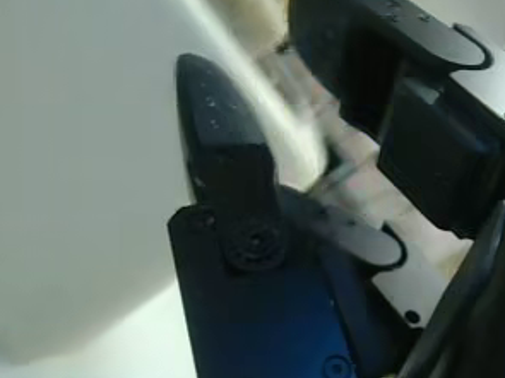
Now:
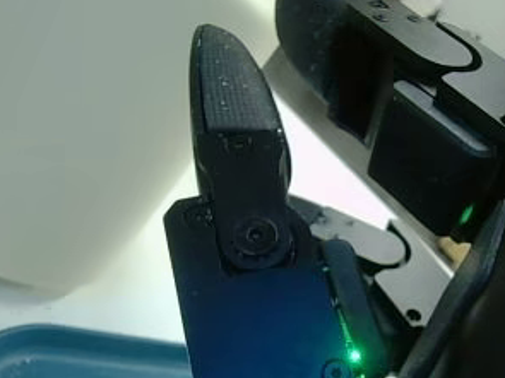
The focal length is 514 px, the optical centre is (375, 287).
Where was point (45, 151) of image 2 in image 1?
[79, 226]
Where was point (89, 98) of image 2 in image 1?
[138, 190]
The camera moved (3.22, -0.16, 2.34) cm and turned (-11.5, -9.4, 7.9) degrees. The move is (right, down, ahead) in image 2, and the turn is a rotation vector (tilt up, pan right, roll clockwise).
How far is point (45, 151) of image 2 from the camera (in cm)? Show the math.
In image 1: (79, 226)
Lens distortion: small
Corrected for the turn = (79, 226) rotated by (11.5, 9.4, -7.9) degrees = (162, 161)
Parallax in x = 162 - 45 = 117 px
Pixels from centre = 162 - 375 = -213 px
Depth = (focal length * move right - pixels from centre * move ahead) / parallax = (514 * 3.22 - (-213) * 2.34) / 117 = (1655.08 - (-498.42)) / 117 = 2153.5 / 117 = 18.4 cm
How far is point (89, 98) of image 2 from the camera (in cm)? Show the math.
In image 1: (138, 190)
Lens distortion: small
Corrected for the turn = (138, 190) rotated by (11.5, 9.4, -7.9) degrees = (207, 116)
Parallax in x = 207 - 89 = 118 px
Pixels from centre = 207 - 375 = -168 px
Depth = (focal length * move right - pixels from centre * move ahead) / parallax = (514 * 3.22 - (-168) * 2.34) / 118 = (1655.08 - (-393.12)) / 118 = 2048.2 / 118 = 17.4 cm
